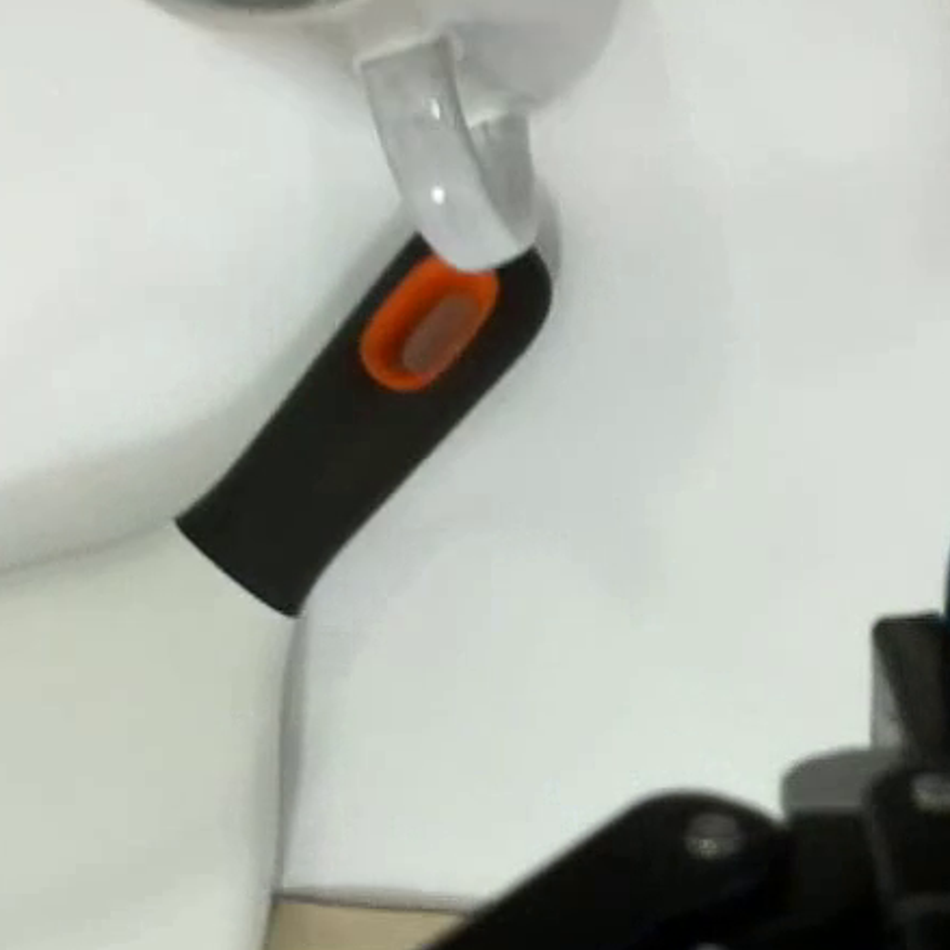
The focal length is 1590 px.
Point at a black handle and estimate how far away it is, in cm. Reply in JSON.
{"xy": [386, 390], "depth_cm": 35.6}
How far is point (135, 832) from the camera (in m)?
0.368
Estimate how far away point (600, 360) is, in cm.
38.0
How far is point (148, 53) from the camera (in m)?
0.389
